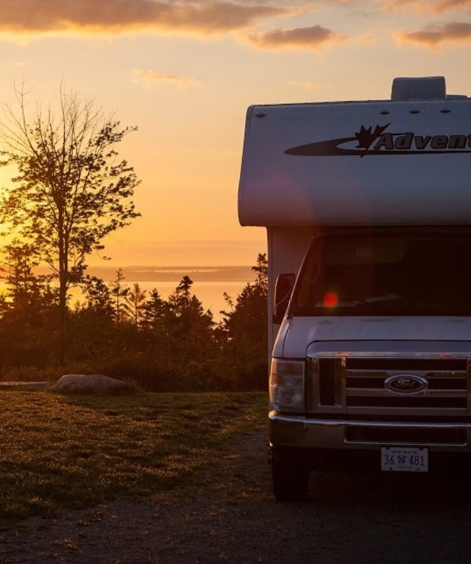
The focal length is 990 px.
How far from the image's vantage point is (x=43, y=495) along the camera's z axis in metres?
9.09

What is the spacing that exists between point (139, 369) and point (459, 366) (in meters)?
14.0

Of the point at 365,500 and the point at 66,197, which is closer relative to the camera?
the point at 365,500

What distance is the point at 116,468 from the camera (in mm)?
10533

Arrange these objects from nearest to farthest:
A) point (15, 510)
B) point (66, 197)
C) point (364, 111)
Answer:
point (15, 510)
point (364, 111)
point (66, 197)

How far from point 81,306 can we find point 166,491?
20.3 meters

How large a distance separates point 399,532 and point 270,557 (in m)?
1.31

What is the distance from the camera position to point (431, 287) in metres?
9.31

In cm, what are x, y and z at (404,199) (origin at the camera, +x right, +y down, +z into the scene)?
(160, -78, 934)

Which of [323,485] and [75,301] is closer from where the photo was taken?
[323,485]

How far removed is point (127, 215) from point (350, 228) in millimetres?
18320

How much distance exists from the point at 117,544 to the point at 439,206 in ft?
14.2

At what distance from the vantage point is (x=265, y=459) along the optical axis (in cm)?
1162

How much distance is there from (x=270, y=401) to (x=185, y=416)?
6586 millimetres

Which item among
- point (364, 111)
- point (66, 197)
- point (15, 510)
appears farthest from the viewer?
point (66, 197)

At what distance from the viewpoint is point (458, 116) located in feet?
32.3

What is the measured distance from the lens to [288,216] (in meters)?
9.60

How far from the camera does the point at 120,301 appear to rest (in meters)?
33.9

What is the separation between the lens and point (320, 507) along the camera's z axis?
8.82m

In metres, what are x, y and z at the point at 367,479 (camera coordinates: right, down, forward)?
(1.36, 2.04, 10.27)

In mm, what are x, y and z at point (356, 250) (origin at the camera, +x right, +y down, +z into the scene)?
(1183, -306, 9652)

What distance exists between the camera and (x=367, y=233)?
969cm
